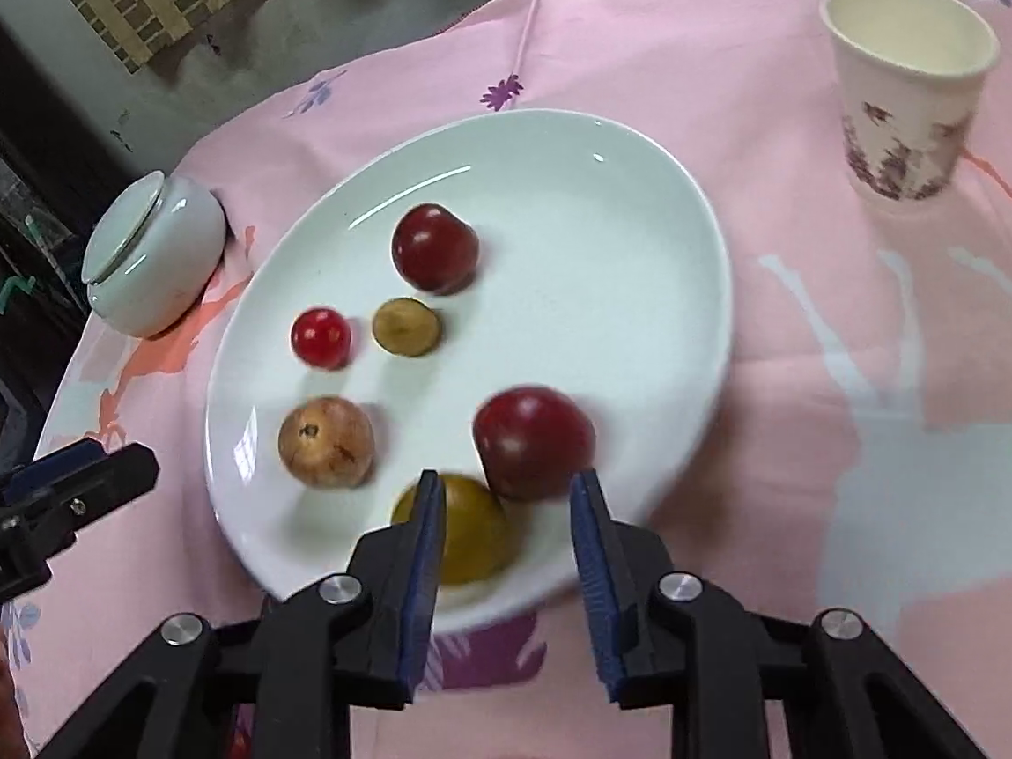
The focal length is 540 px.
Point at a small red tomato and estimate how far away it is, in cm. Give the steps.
Position in the image: (321, 338)
Edge pixels: (321, 307), (321, 369)
Span in the image = 369 − 307 = 62 px
Real span ≈ 3.0 cm
Distance from the camera = focal length × real span / span in the image = 540 × 3.0 / 62 = 26.1 cm
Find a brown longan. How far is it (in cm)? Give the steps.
Position in the image: (406, 326)
Edge pixels: (372, 327), (443, 327)
Span in the image = 443 − 372 = 71 px
Real span ≈ 3.2 cm
Distance from the camera = focal length × real span / span in the image = 540 × 3.2 / 71 = 24.3 cm
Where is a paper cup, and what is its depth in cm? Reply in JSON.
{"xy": [907, 83], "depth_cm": 12.8}
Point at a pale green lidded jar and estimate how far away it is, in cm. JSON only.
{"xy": [153, 254], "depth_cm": 32.7}
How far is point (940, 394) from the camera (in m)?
0.147
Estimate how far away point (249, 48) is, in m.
0.869
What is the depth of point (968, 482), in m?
0.129
